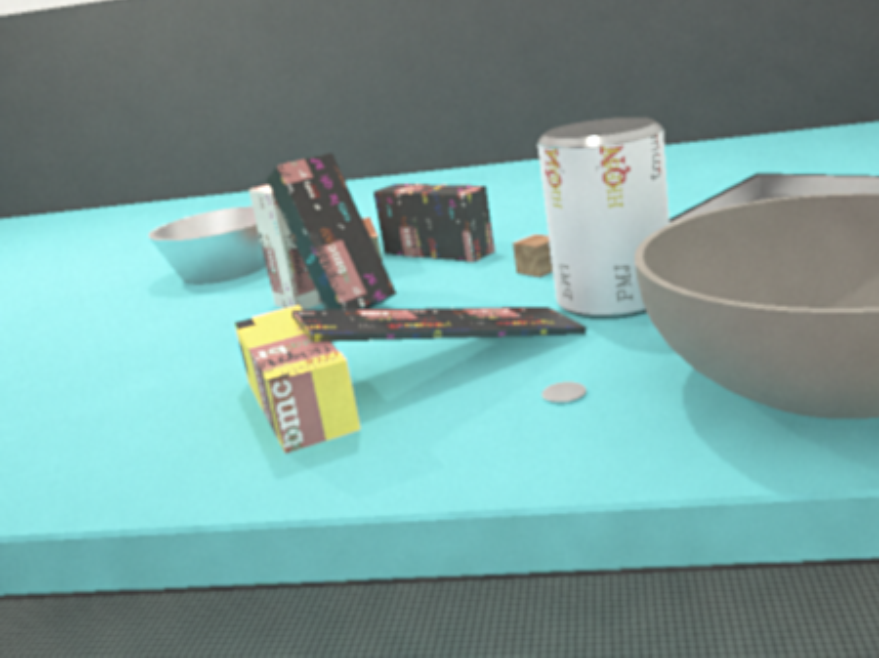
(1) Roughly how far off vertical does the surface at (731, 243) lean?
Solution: About 13 degrees
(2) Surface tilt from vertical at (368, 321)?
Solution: About 75 degrees
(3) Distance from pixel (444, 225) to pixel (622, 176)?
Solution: About 0.22m
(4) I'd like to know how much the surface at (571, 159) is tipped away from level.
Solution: About 90 degrees
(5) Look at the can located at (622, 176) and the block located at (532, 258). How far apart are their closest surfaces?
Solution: About 0.04m
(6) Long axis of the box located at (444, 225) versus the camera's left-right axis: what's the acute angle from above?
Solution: About 41 degrees
